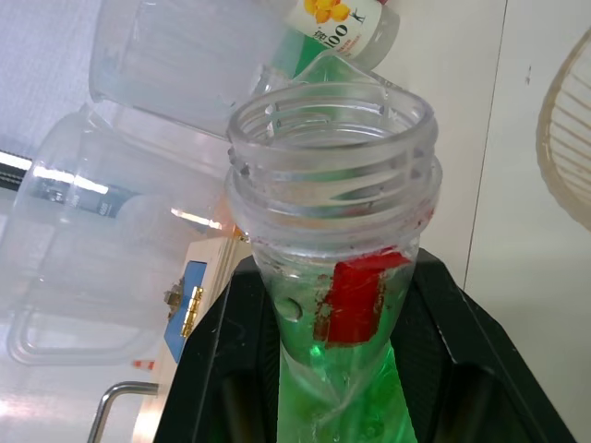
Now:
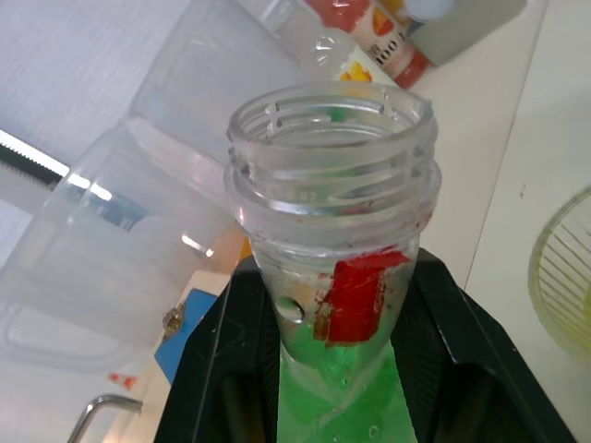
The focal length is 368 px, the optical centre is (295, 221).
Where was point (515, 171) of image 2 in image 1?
[517, 57]
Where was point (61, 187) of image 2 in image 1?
[27, 183]
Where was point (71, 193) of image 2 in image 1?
[40, 187]
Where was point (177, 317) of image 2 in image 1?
[178, 293]
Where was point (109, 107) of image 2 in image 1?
[82, 98]
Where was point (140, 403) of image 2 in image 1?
[156, 385]
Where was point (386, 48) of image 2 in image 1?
out of view
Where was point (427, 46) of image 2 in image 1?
out of view
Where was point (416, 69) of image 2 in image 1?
out of view
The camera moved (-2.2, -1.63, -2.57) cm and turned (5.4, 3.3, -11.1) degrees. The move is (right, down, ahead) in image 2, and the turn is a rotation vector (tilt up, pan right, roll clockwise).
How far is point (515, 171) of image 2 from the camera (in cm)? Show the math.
Match in image 1: (517, 57)
Lens distortion: small
Without the rotation = (517, 57) rotated by (-5.4, -3.3, 11.1) degrees = (505, 142)
Parallax in y = 142 - 171 = -29 px
Pixels from centre = 142 - 221 = -79 px
Depth = (focal length · move down - pixels from centre · move ahead) / parallax = (368 · (-1.63) - (-79) · (-2.57)) / (-29) = (-599.84 - 203.03) / (-29) = -802.87 / (-29) = 27.7 cm
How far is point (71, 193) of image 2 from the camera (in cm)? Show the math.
Match in image 1: (40, 187)
Lens distortion: small
Without the rotation = (40, 187) rotated by (-5.4, -3.3, 11.1) degrees = (19, 169)
Parallax in x = 19 - 71 = -52 px
Pixels from centre = 19 - 295 = -276 px
Depth = (focal length · move right - pixels from centre · move ahead) / parallax = (368 · (-2.2) - (-276) · (-2.57)) / (-52) = (-809.6 - 709.32) / (-52) = -1518.92 / (-52) = 29.2 cm
